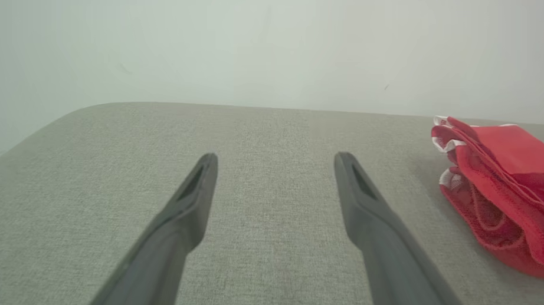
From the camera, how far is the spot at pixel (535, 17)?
About 56.3 centimetres
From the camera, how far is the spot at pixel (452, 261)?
About 22.6 centimetres
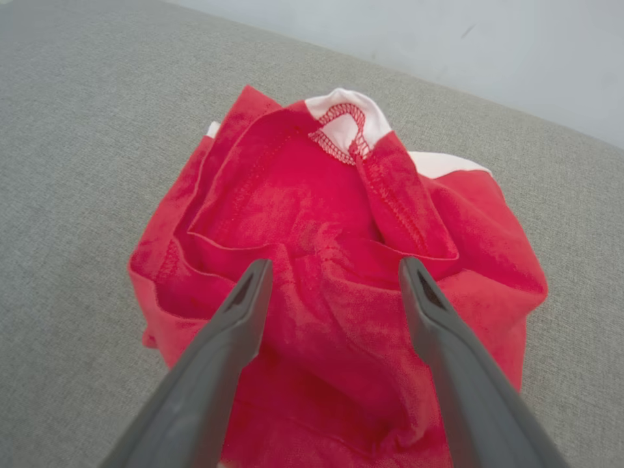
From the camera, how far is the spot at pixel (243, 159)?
About 15.4 centimetres
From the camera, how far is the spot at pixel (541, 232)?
About 20.6 centimetres
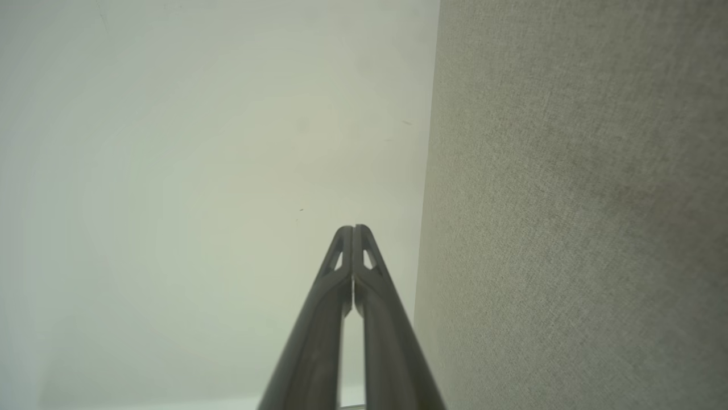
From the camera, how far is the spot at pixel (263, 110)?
About 40.8 centimetres
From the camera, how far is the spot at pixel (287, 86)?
About 40.2 centimetres
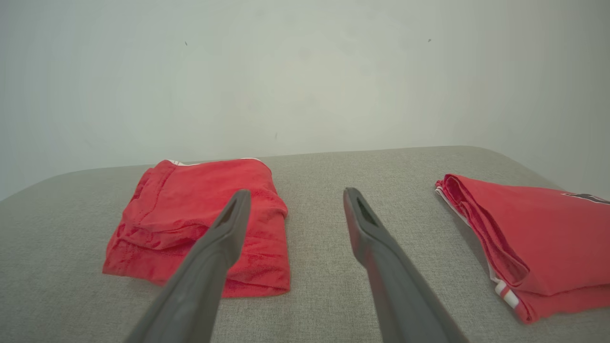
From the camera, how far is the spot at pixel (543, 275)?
About 17.3 centimetres
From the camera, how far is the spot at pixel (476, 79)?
About 56.2 centimetres
